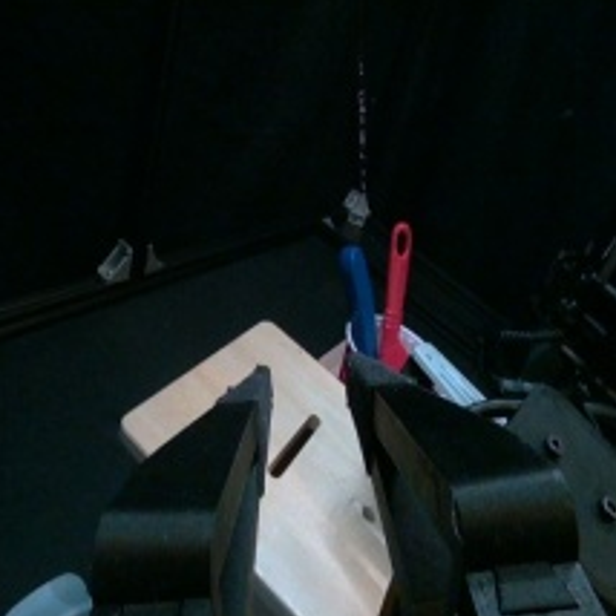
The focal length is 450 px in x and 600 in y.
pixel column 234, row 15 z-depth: 49 centimetres
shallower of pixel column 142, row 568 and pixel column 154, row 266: pixel column 142, row 568
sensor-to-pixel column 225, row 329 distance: 51 centimetres
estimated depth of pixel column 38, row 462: 32 centimetres
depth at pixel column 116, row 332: 44 centimetres
